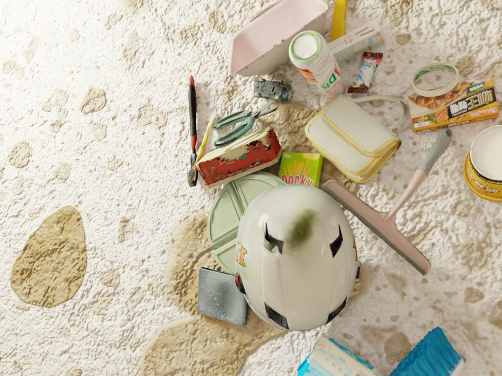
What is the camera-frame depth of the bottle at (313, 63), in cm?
90.9
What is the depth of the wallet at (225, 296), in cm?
96.7
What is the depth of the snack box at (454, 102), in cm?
89.5
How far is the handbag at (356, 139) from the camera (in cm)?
93.6
